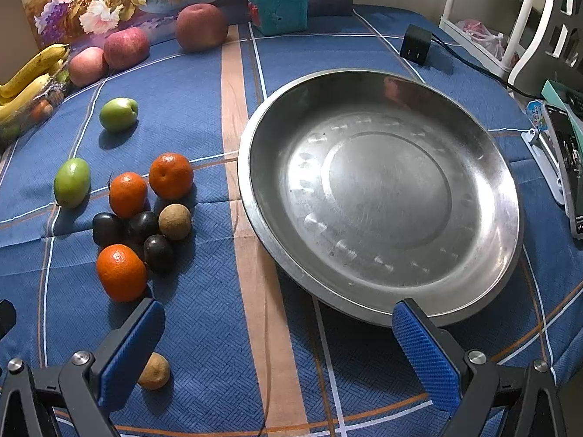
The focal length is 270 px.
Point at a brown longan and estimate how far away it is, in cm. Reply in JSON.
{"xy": [175, 222], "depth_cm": 17.2}
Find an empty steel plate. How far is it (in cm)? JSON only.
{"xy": [383, 193], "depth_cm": 19.6}
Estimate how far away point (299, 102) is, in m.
0.216
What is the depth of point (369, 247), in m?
0.177
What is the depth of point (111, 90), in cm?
29.2
